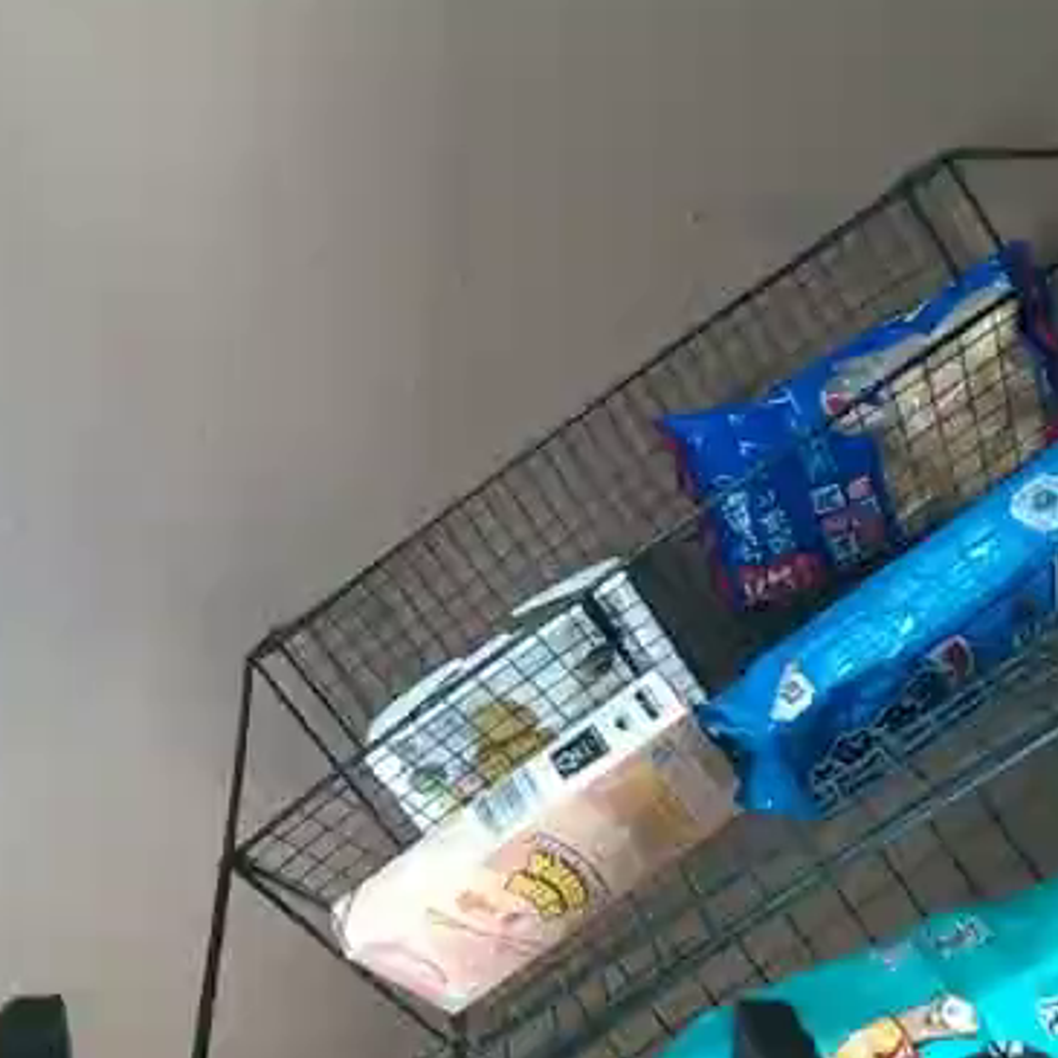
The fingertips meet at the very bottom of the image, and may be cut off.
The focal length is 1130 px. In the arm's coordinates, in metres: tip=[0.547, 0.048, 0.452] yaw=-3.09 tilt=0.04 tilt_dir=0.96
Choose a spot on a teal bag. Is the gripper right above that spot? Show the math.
Teal bag: pixel (986, 1033)
Spot straight below the gripper: (480, 594)
Gap right in the image ≈ 0.108 m
Gap up in the image ≈ -0.038 m
Image right, in the arm's axes = (cos(yaw), sin(yaw)) = (cos(-3.09), sin(-3.09)) = (-0.999, -0.052)
Image up, in the arm's axes = (-sin(yaw), cos(yaw)) = (0.052, -0.999)
Move = gap right · image right + gap up · image up = 0.108 · (-0.999, -0.052) + (-0.038) · (0.052, -0.999) = (-0.110, 0.032) m
Goal = tip + move = (0.547, 0.048) + (-0.110, 0.032) = (0.437, 0.080) m
Distance to move = √((-0.110)² + 0.032²) = 0.115 m
Lined up (within 0.02 m)? 0.115 ≥ 0.02, so no
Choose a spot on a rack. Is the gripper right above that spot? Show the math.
Rack: pixel (497, 488)
Spot straight below the gripper: (480, 594)
Gap right in the image ≈ 0.009 m
Gap up in the image ≈ 0.056 m
Image right, in the arm's axes = (cos(yaw), sin(yaw)) = (cos(-3.09), sin(-3.09)) = (-0.999, -0.052)
Image up, in the arm's axes = (-sin(yaw), cos(yaw)) = (0.052, -0.999)
Move = gap right · image right + gap up · image up = 0.009 · (-0.999, -0.052) + 0.056 · (0.052, -0.999) = (-0.006, -0.056) m
Goal = tip + move = (0.547, 0.048) + (-0.006, -0.056) = (0.541, -0.008) m
Distance to move = √((-0.006)² + (-0.056)²) = 0.056 m
Lined up (within 0.02 m)? 0.056 ≥ 0.02, so no
